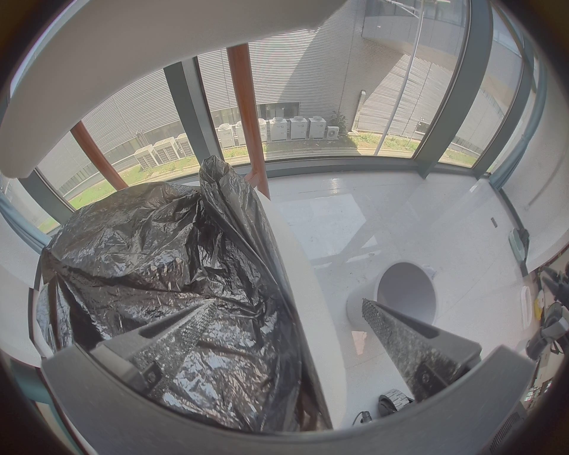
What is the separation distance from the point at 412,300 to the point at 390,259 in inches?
12.22

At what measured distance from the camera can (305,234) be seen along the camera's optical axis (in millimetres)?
682

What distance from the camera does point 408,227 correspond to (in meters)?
0.72

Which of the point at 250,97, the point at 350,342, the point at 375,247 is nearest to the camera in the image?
the point at 250,97

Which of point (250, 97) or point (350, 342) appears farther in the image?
point (350, 342)

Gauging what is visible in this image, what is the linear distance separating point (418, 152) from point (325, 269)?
105.5 cm

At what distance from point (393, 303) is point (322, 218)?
1.539 feet

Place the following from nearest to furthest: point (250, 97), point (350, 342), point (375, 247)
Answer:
point (250, 97) → point (350, 342) → point (375, 247)

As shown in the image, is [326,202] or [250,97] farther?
[326,202]

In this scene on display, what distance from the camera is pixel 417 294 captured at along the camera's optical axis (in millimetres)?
340

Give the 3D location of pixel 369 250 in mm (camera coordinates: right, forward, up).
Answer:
(391, 649, -102)

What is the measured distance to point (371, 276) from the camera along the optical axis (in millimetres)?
584

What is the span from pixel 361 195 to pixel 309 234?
42.3 centimetres

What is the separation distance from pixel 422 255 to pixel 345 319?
0.55 m

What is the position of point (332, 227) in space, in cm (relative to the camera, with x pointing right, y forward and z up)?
(22.2, 70.8, 0.4)

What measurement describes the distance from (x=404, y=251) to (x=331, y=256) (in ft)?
1.31

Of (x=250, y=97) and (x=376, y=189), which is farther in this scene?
(x=376, y=189)

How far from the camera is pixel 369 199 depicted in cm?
81.3

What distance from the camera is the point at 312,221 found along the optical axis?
0.72 m

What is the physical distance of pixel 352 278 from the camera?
0.58m

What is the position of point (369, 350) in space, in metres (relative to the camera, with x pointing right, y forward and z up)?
(0.314, 0.435, -0.455)

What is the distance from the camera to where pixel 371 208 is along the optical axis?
0.78 m

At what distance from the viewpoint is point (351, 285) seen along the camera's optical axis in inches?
22.36
